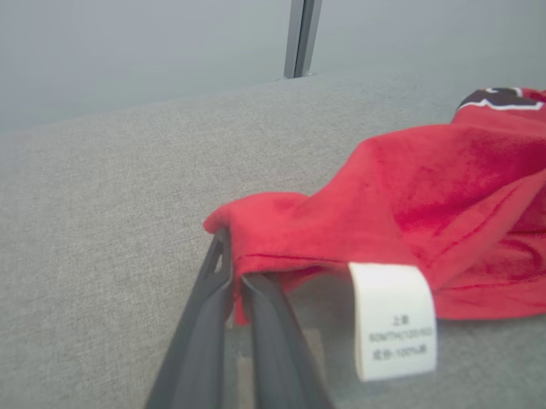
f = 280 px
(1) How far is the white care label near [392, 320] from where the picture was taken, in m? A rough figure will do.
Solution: It's 0.08 meters away.
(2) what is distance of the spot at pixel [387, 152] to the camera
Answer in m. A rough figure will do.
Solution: Maybe 0.13 meters.
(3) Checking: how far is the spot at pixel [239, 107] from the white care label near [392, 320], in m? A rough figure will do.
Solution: Roughly 0.24 meters.
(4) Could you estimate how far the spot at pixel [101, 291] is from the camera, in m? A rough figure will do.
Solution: About 0.13 meters.
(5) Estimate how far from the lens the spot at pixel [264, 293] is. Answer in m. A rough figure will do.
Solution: About 0.07 meters.
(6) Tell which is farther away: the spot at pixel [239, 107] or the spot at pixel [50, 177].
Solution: It would be the spot at pixel [239, 107].
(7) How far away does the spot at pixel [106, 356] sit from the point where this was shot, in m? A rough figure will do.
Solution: About 0.11 meters from the camera.
